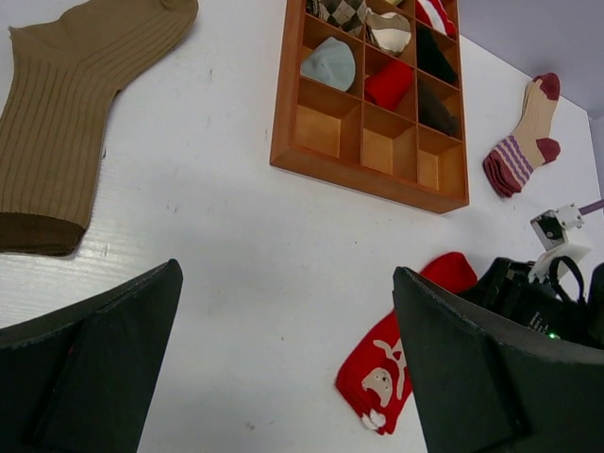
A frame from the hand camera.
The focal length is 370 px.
[request] What's the minimum gripper opening that fits around the red fabric at pixel column 387, row 87?
a: 0.043 m b: 0.087 m
[reply] a
[request] Compare the depth of the brown sock at pixel column 74, row 60 and the red fabric at pixel column 387, row 87; which is closer to the camera?
a: the brown sock b: the red fabric
[reply] a
